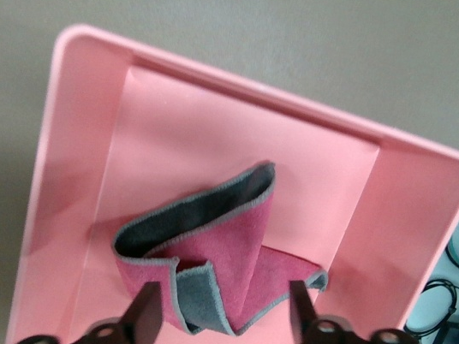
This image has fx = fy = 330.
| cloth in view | True. |
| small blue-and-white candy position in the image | Not in frame. |
